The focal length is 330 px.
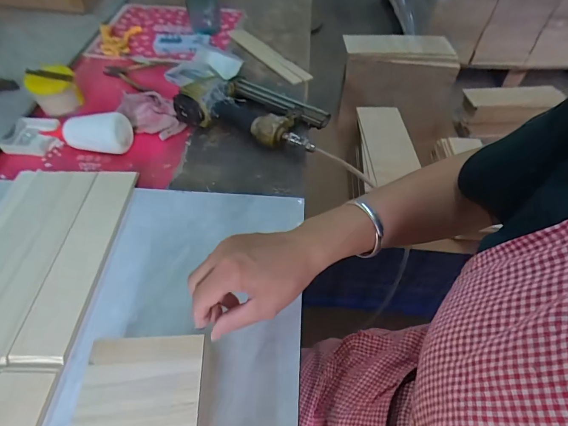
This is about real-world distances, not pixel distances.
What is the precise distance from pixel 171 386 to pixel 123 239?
0.224 m

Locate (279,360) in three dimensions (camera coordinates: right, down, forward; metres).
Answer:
(-0.005, 0.157, 0.357)

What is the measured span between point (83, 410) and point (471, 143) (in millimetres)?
940

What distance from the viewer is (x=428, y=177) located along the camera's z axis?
344 millimetres

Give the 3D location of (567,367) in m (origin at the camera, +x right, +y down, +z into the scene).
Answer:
(0.114, 0.062, 0.134)

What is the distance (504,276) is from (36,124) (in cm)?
72.4

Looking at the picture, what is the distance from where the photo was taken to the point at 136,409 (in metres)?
0.271

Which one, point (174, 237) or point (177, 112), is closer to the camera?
point (174, 237)

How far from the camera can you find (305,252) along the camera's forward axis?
301mm

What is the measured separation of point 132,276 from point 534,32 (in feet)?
7.144

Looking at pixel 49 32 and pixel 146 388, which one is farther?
pixel 49 32

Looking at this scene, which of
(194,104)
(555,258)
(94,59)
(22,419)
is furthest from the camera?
(94,59)

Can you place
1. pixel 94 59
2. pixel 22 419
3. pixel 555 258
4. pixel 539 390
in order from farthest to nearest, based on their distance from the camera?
pixel 94 59
pixel 22 419
pixel 555 258
pixel 539 390

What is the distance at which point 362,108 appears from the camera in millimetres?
794

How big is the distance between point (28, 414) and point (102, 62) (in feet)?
2.243

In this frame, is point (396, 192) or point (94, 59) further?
point (94, 59)

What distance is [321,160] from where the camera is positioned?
0.540 meters

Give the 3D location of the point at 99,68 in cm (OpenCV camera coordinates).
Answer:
(-39.8, -31.3, 72.2)

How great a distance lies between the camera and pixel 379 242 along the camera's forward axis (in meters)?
0.324

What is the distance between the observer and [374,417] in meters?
0.330

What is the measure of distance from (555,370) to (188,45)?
0.829m

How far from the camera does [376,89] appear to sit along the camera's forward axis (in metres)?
0.896

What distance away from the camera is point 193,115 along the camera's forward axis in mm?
571
